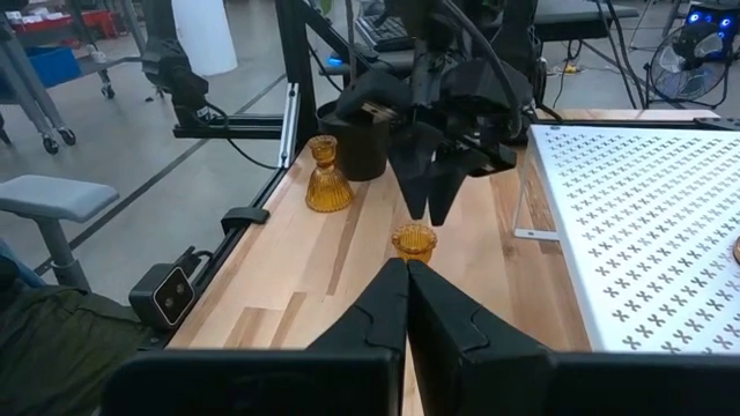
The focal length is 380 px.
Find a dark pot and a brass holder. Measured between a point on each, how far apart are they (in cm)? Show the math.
Dark pot: at (363, 138), depth: about 52.8 cm
Brass holder: at (330, 195), depth: about 51.1 cm
Gap across the image: about 9.4 cm
Depth gap = 52.8 - 51.1 = 1.7 cm
Straight-line distance = sqrt(gap across the image^2 + depth gap^2) = sqrt(9.4^2 + 1.7^2) = 9.6 cm
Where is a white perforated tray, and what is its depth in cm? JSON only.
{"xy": [641, 184], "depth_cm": 27.6}
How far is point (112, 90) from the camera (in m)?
3.899
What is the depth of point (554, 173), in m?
0.294
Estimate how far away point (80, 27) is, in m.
3.448
